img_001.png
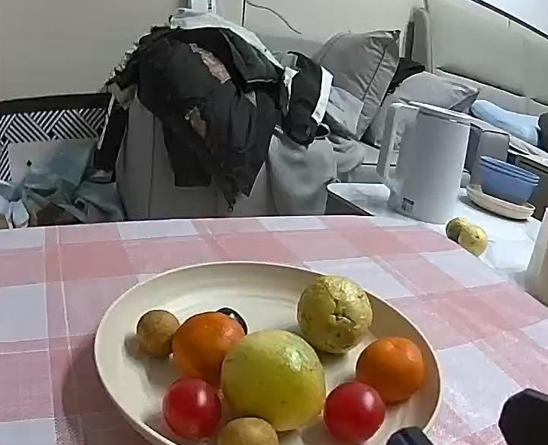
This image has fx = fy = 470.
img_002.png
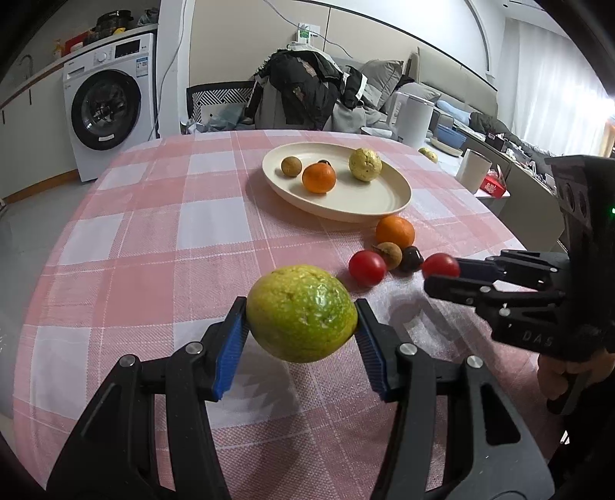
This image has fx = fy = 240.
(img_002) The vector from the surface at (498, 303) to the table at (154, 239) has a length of thirty-three centimetres.
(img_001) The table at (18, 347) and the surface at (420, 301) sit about thirty-eight centimetres from each other.
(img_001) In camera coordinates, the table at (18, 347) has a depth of thirty centimetres.
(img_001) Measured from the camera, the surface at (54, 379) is twenty-eight centimetres away.
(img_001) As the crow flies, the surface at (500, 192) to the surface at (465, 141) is thirty-five centimetres.
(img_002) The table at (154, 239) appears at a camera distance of twenty-four centimetres.
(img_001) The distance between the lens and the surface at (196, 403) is twenty-four centimetres.
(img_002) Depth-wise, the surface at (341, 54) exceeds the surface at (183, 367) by one hundred eighty-eight centimetres.
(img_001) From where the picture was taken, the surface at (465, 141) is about one hundred eleven centimetres away.
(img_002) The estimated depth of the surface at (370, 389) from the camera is fifteen centimetres.
